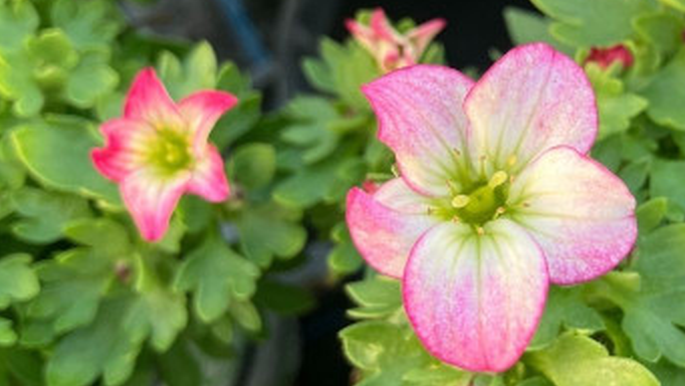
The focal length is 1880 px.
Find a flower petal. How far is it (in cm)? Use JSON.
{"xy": [475, 294], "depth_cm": 13.4}
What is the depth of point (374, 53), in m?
0.169
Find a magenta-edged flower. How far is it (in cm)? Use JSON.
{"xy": [491, 202], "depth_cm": 14.2}
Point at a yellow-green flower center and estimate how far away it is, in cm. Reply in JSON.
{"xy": [477, 202], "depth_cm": 14.2}
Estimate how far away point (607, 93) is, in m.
0.160
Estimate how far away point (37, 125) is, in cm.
16.8
